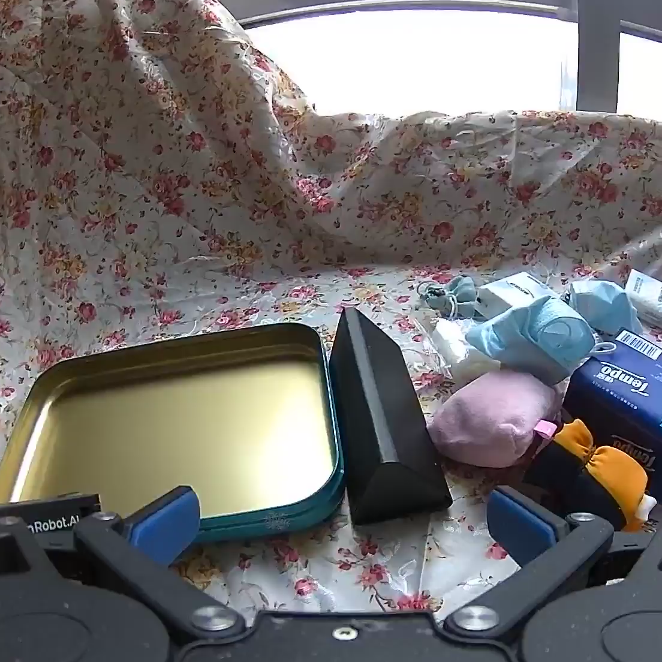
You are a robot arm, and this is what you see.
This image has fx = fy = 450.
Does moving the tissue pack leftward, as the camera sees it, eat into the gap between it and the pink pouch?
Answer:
yes
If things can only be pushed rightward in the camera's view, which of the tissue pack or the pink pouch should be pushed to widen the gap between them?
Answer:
the tissue pack
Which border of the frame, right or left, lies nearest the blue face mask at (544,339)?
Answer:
right
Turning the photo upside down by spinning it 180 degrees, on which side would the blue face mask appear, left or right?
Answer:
left
